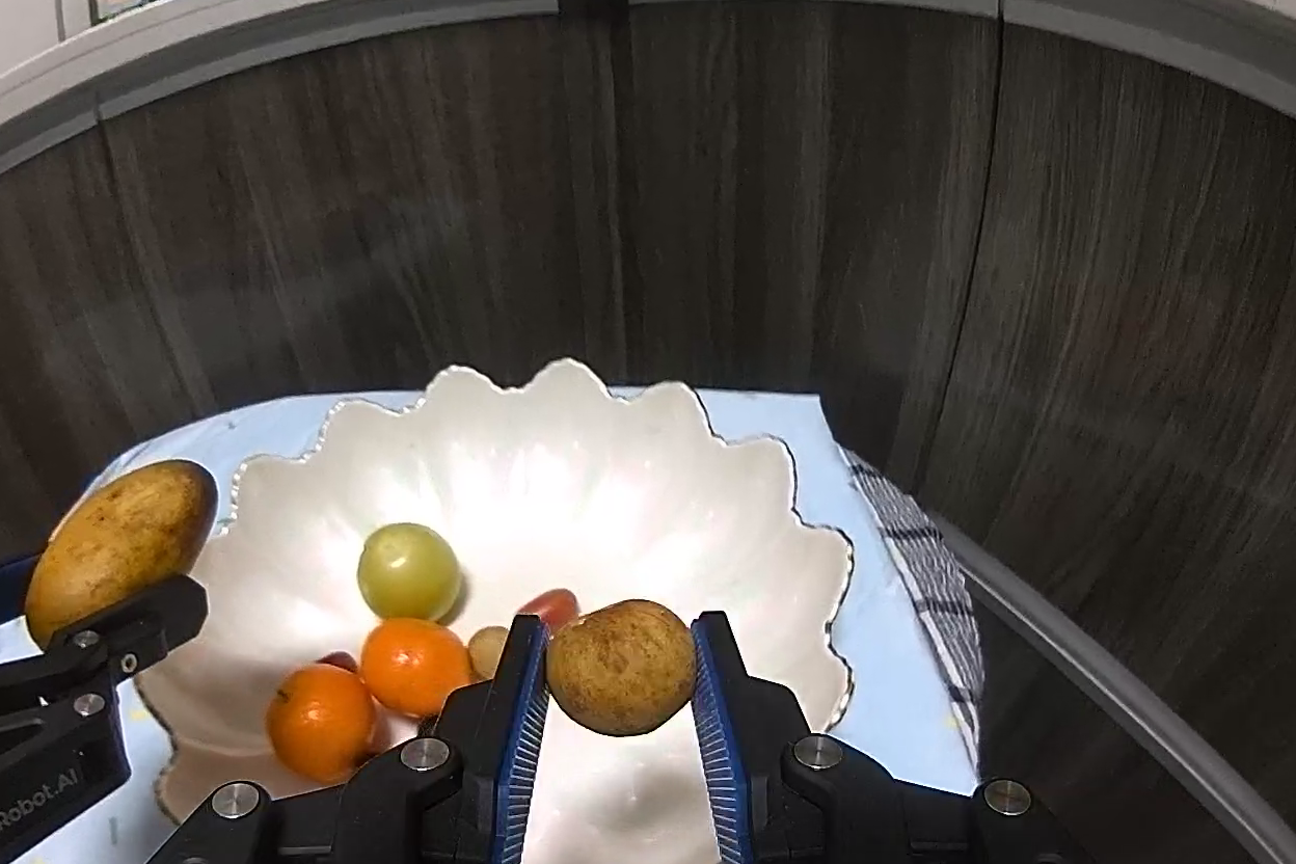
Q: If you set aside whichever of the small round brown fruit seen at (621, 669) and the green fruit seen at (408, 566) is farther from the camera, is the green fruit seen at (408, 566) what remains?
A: no
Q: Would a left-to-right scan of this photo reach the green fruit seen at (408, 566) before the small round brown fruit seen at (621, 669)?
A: yes
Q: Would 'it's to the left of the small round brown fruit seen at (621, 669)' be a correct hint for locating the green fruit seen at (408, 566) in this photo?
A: yes
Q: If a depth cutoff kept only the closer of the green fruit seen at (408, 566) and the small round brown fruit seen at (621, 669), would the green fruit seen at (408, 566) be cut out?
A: yes
